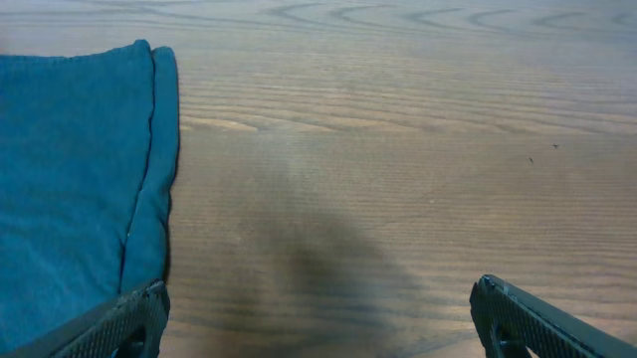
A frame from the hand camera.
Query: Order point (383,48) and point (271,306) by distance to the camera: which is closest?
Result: The closer one is point (271,306).
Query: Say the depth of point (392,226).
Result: That's 24.7 cm.
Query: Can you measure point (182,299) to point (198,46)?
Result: roughly 31.3 cm
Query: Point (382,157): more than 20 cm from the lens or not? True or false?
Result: True
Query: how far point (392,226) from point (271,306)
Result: 10.6 cm or so.
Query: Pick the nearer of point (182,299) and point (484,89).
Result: Pretty sure it's point (182,299).
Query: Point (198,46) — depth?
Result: Point (198,46) sits about 39.5 cm away.
